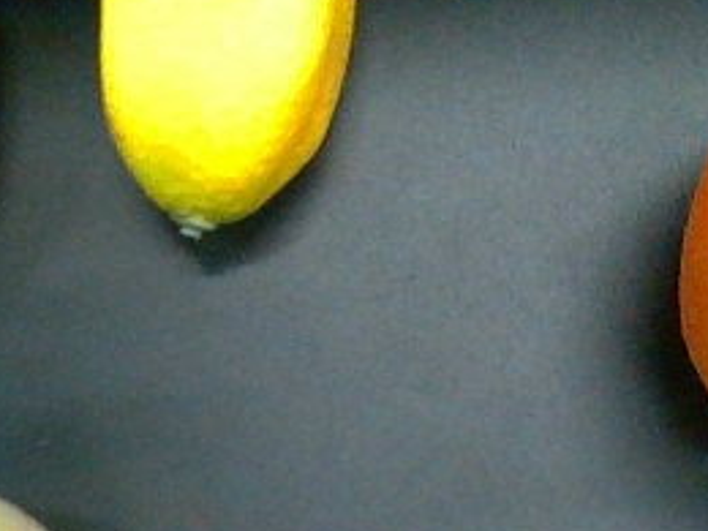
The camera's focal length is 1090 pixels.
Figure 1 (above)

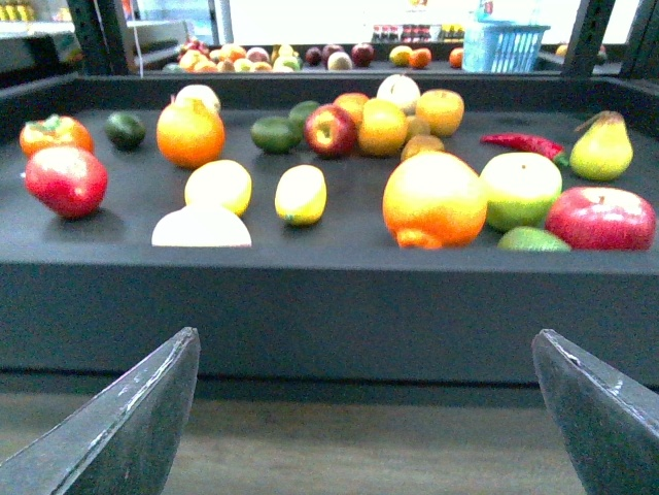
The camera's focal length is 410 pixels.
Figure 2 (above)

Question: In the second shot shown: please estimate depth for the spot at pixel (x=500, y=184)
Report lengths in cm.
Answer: 39.7

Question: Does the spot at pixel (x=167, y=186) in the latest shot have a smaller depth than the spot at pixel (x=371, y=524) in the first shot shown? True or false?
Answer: False

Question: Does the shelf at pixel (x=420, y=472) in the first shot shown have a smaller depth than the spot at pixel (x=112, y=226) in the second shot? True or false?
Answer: True

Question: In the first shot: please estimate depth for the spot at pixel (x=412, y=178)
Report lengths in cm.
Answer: 26.1

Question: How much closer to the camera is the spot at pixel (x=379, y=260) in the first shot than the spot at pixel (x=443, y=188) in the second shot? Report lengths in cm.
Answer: 8.4

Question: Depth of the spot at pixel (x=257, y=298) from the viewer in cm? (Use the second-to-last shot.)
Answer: 25.6

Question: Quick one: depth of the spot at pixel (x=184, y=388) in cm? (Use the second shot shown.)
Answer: 9.0

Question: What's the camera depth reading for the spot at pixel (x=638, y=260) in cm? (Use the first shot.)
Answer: 25.3

